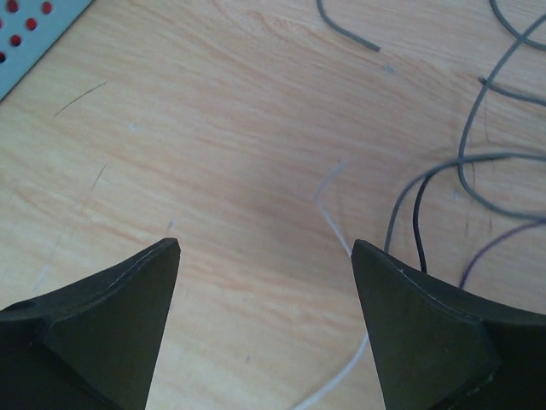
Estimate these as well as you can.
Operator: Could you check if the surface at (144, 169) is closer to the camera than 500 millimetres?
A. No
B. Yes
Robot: B. Yes
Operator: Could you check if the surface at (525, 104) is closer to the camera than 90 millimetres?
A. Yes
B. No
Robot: B. No
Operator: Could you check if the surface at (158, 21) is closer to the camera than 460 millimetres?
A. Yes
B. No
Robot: A. Yes
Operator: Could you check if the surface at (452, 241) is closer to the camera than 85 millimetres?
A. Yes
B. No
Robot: B. No
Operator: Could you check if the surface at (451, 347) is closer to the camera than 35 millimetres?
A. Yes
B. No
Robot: B. No
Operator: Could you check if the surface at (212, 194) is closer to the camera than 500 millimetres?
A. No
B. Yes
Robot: B. Yes
